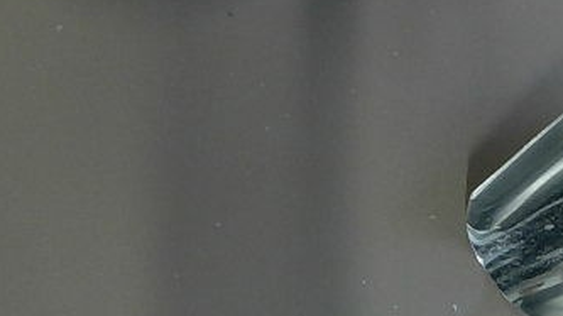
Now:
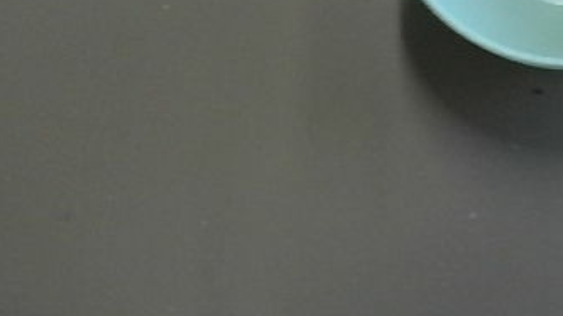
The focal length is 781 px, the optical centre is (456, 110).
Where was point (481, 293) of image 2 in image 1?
[66, 95]
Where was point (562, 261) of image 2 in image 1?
[138, 69]
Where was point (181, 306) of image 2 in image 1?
out of view
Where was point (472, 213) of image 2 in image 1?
[60, 25]
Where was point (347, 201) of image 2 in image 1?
out of view
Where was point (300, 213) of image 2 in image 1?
out of view
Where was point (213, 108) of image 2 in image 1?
out of view
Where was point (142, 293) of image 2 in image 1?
out of view
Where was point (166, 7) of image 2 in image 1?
out of view
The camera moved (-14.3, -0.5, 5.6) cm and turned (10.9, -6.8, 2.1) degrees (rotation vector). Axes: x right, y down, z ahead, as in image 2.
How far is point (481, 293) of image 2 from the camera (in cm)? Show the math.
In image 1: (66, 95)
Lens distortion: small
With the camera's turn undone = (66, 95) rotated by (-10.9, 6.8, -2.1) degrees = (173, 254)
Disparity in x = 173 − 481 = -308 px
Pixels from centre = 173 − 456 = -283 px
Depth = (focal length × move right − pixels from centre × move ahead) ÷ disparity = (781 × (-14.3) − (-283) × 5.6) ÷ (-308) = (-11168.3 − (-1584.8)) ÷ (-308) = -9583.5 ÷ (-308) = 31.1 cm
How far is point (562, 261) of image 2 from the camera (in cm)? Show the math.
In image 1: (138, 69)
Lens distortion: small
With the camera's turn undone = (138, 69) rotated by (-10.9, 6.8, -2.1) degrees = (241, 227)
Disparity in x = 241 − 562 = -321 px
Pixels from centre = 241 − 456 = -215 px
Depth = (focal length × move right − pixels from centre × move ahead) ÷ disparity = (781 × (-14.3) − (-215) × 5.6) ÷ (-321) = (-11168.3 − (-1204)) ÷ (-321) = -9964.3 ÷ (-321) = 31.0 cm
